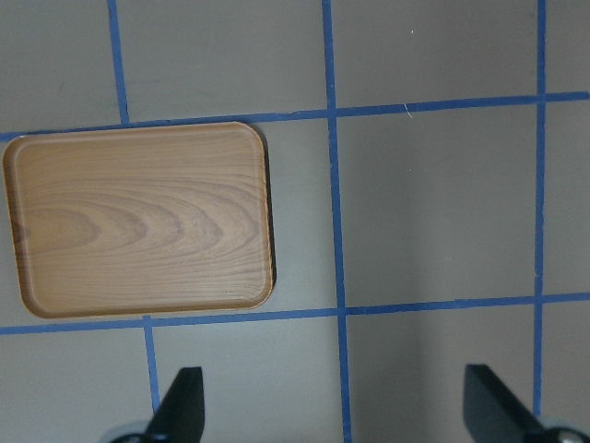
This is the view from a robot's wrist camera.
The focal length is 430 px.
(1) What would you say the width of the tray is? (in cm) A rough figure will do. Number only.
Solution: 22
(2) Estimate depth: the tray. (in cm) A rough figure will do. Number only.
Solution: 51
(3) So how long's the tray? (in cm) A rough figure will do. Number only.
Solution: 31
